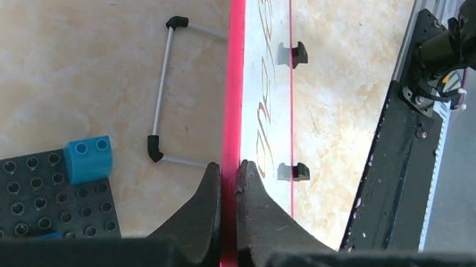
Q1. For a 6 centimetres opening, is the blue brick narrow enough?
A1. Yes.

Q2. Please tell me the depth of the blue brick as seen from the camera. Answer in centimetres. Digits only.
A2. 30.0

